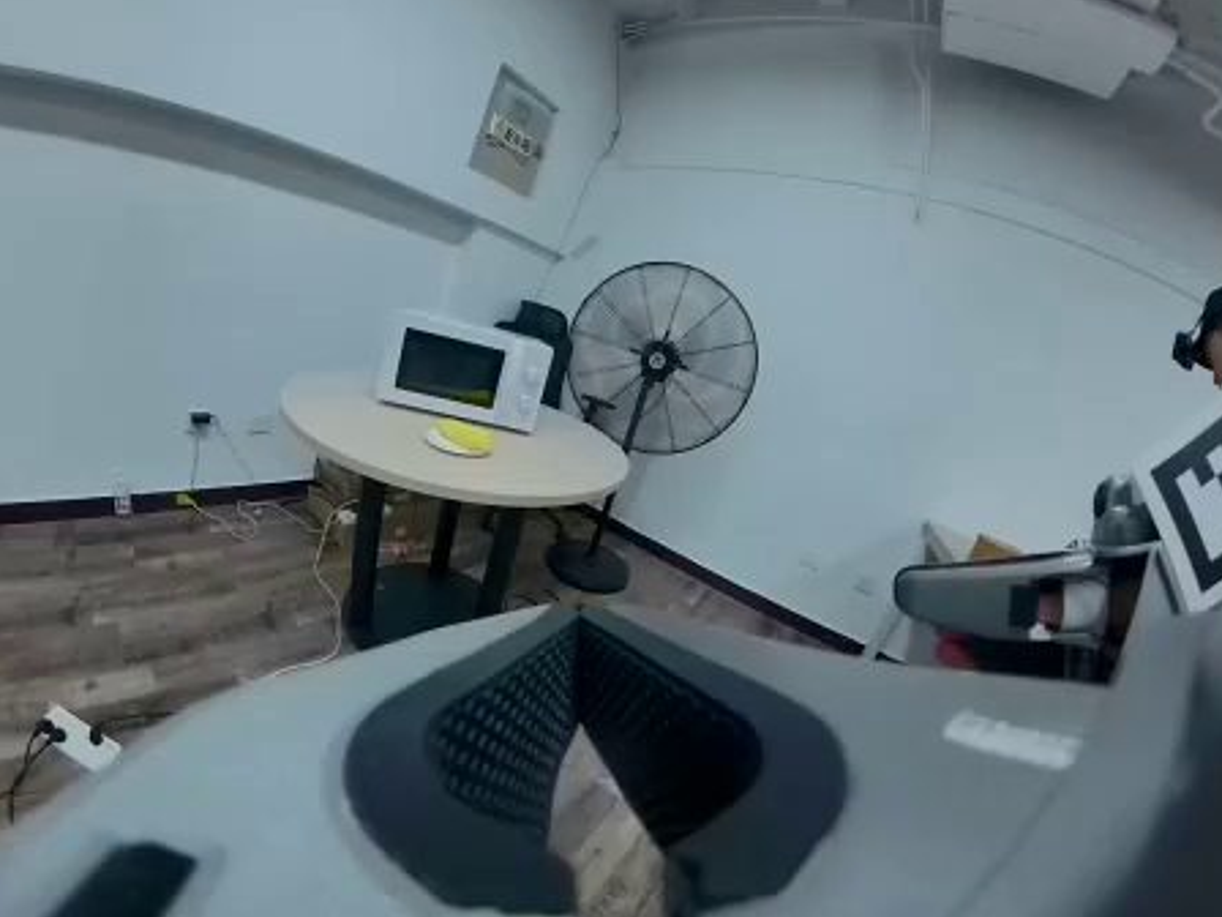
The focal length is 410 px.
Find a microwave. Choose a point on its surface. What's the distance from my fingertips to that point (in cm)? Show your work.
Where the fingertips would meet: pixel (597, 598), depth ≈ 11.0 cm
Microwave: pixel (440, 364), depth ≈ 105.8 cm
Forward = object depth - fingertip depth = 105.8 - 11.0 = 94.8 cm
Right of the fingertips ≈ -34.8 cm
Down from the fingertips ≈ -17.2 cm
Distance = √(forward² + right² + down²) = √(94.8² + (-34.8)² + (-17.2)²) = 102.4 cm
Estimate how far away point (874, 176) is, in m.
1.511
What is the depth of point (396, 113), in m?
1.373
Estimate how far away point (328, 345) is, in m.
1.655
